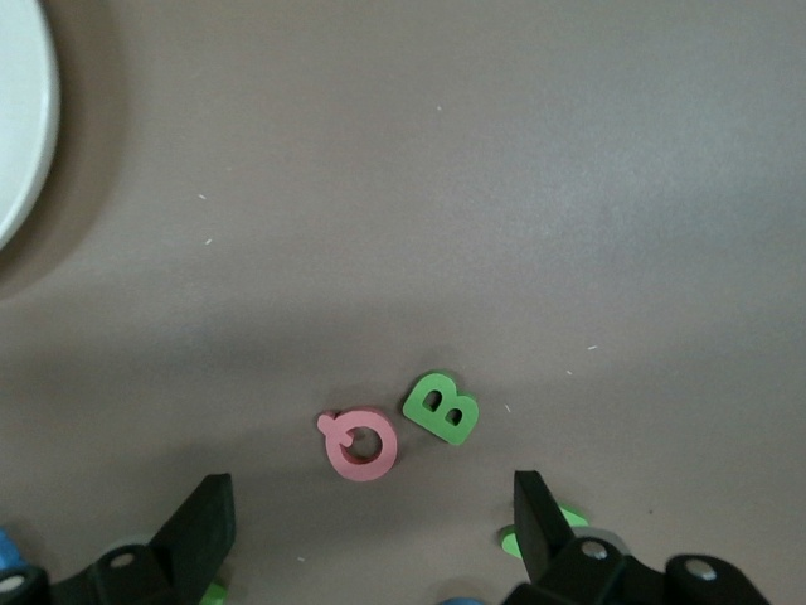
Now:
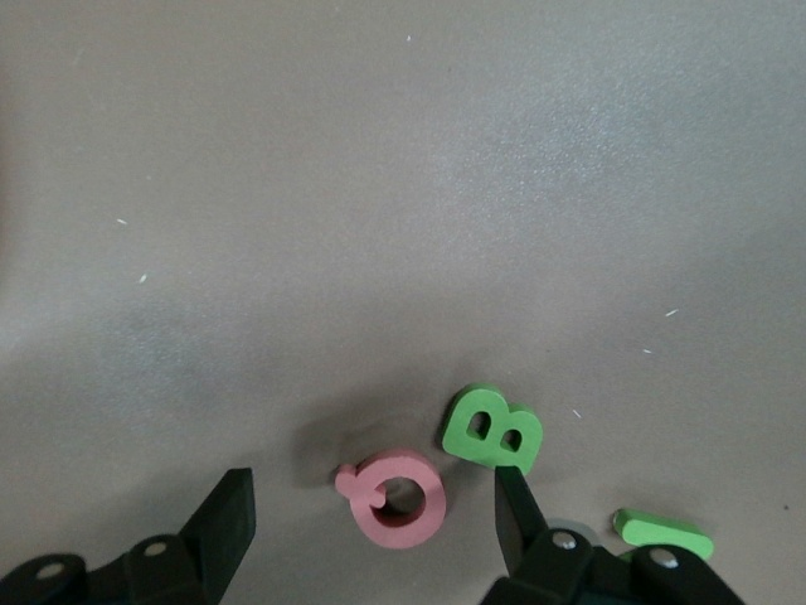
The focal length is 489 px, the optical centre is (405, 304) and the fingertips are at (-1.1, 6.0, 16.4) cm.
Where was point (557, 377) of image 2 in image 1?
[498, 378]
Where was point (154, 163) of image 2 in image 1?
[235, 159]
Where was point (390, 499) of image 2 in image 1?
[355, 441]
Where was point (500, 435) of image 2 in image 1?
[446, 411]
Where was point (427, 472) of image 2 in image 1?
[387, 427]
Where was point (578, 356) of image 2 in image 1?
[517, 365]
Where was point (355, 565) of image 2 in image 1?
[320, 488]
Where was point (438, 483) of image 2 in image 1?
[394, 437]
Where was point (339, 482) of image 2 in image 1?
[320, 421]
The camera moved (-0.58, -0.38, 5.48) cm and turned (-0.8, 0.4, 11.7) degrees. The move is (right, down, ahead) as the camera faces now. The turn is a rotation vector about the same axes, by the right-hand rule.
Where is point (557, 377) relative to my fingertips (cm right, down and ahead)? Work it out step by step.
Same point in image 1: (498, 378)
Lens distortion: small
Without the rotation = (498, 378) rotated by (0.8, -0.4, -11.7) degrees = (507, 351)
Disparity in x = 507 − 557 = -50 px
Pixels from centre = 507 − 405 = 102 px
Depth = (focal length × move right − pixels from centre × move ahead) ÷ disparity = (489 × (-0.58) − 102 × 5.48) ÷ (-50) = (-283.62 − 558.96) ÷ (-50) = -842.58 ÷ (-50) = 16.9 cm
Right of the camera = (x − centre x) × depth ÷ focal length = (557 − 405) × 16.9 ÷ 489 = 5.3 cm
Down from the camera = (y − centre y) × depth ÷ focal length = (377 − 304) × 16.9 ÷ 489 = 2.5 cm
From the fingertips = (right, down, depth) − fingertips = (5.3, 2.5, 16.9) − (-1.1, 6.0, 16.4) = (6.4, -3.5, 0.5) cm
Between the fingers? no
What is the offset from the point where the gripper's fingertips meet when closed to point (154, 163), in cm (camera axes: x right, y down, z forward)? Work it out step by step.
Same point in image 1: (235, 159)
Lens distortion: small
Without the rotation = (235, 159) rotated by (0.8, -0.4, -11.7) degrees = (204, 189)
Disparity in x = 204 − 154 = 50 px
Pixels from centre = 204 − 405 = -201 px
Depth = (focal length × move right − pixels from centre × move ahead) ÷ disparity = (489 × (-0.58) − (-201) × 5.48) ÷ 50 = (-283.62 − (-1101.48)) ÷ 50 = 817.86 ÷ 50 = 16.4 cm
Right of the camera ≈ -8.6 cm
Down from the camera ≈ -4.8 cm
From the fingertips = (right, down, depth) − fingertips = (-8.6, -4.8, 16.4) − (-1.1, 6.0, 16.4) = (-7.5, -10.8, 0.0) cm
Between the fingers? no
